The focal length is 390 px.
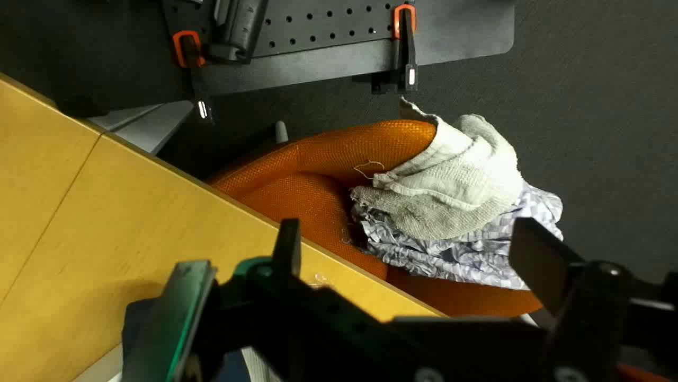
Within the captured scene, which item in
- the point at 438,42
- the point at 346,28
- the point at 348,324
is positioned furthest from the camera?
the point at 438,42

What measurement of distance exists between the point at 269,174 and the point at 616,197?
5.776ft

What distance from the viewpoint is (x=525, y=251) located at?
15.1 cm

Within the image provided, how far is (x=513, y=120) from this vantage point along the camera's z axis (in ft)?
4.982

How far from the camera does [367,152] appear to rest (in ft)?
1.925

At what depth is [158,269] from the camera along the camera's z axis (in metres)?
0.527

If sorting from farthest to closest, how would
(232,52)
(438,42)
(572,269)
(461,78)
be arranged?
(461,78)
(438,42)
(232,52)
(572,269)

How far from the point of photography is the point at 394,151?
1.867 ft

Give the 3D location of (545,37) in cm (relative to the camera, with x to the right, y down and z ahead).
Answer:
(76.6, -56.5, 143.4)

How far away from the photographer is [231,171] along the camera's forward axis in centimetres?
64.0

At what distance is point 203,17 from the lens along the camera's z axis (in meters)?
0.439

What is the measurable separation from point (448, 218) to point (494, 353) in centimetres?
56.9

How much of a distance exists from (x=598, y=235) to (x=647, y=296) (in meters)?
2.030

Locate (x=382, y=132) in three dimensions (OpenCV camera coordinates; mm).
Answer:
(62, -83, 549)

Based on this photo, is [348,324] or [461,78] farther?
[461,78]

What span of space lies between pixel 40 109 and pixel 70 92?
37 millimetres

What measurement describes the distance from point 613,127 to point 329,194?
1420 millimetres

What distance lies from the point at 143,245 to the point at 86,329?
0.143 metres

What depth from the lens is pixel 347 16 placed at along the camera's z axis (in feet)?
1.610

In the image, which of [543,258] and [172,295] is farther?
[543,258]

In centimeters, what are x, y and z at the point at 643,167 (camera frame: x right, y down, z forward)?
(136.3, -10.4, 173.9)

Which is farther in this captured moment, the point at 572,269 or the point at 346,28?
the point at 346,28

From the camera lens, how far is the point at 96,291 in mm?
515
